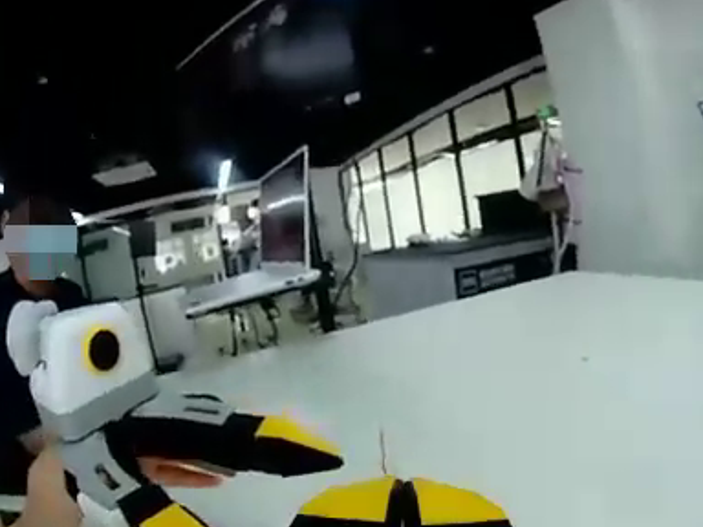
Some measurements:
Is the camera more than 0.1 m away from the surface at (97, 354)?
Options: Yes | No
Yes
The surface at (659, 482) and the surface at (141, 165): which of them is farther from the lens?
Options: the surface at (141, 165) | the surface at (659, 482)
the surface at (141, 165)
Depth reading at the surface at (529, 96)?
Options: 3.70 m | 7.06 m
3.70 m
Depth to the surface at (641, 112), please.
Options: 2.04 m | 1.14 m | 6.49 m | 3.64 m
2.04 m
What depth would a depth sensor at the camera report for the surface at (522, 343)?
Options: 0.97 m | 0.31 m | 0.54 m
0.54 m
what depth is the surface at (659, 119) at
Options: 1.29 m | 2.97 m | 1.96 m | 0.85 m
1.96 m
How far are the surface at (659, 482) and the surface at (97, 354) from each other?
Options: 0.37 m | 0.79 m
0.37 m
